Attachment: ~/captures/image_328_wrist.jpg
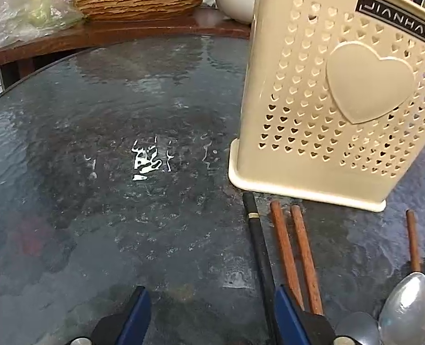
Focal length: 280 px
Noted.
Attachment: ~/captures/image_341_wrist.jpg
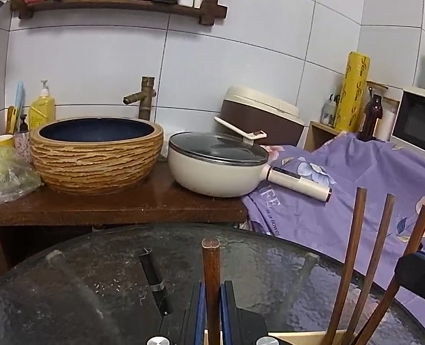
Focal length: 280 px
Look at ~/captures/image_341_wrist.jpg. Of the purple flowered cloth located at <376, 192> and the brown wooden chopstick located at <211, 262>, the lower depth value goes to the brown wooden chopstick.
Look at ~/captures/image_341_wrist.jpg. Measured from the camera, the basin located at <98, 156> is 0.598m away.
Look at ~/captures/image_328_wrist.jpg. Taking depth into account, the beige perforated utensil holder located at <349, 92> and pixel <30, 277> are 0.212m apart.
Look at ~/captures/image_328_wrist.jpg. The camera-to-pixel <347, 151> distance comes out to 0.171m.
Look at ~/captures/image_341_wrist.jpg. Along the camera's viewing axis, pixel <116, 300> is 0.370m out.
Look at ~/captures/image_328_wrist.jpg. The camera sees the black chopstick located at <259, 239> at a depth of 0.168m.
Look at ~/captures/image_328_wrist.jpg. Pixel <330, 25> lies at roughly 0.120m from the camera.
